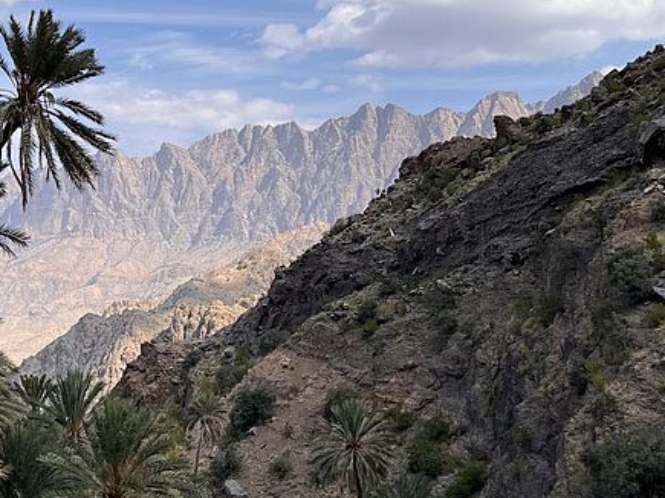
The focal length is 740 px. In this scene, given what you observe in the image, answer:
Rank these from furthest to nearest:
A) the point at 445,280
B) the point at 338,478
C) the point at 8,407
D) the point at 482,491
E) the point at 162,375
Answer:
the point at 162,375
the point at 445,280
the point at 338,478
the point at 482,491
the point at 8,407

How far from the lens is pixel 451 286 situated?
43550 mm

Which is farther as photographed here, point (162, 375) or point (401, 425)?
point (162, 375)

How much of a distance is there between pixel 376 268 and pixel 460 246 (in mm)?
7779

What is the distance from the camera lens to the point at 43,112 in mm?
16844

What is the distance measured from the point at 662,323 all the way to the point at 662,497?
648 centimetres

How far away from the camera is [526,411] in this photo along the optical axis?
30.0 metres

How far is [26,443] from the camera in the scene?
22353mm

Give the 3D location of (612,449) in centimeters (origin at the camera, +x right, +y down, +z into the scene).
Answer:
(717, 516, 1999)

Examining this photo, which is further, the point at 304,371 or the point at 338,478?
the point at 304,371

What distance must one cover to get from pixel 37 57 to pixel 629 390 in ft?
60.7

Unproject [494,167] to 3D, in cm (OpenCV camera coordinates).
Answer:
(1113, -569, 5233)

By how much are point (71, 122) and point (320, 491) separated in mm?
25605

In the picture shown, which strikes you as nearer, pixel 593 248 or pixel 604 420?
pixel 604 420

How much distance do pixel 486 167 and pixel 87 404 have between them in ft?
110

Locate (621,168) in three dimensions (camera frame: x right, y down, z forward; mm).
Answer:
(14112, -3972, 37626)

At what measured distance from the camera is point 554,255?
113ft

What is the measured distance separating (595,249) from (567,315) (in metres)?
2.94

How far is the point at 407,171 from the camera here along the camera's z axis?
64855mm

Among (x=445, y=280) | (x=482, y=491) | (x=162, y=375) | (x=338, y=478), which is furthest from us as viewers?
(x=162, y=375)

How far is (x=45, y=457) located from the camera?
20.4 meters

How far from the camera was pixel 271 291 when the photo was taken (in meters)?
60.3

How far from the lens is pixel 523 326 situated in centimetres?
3458
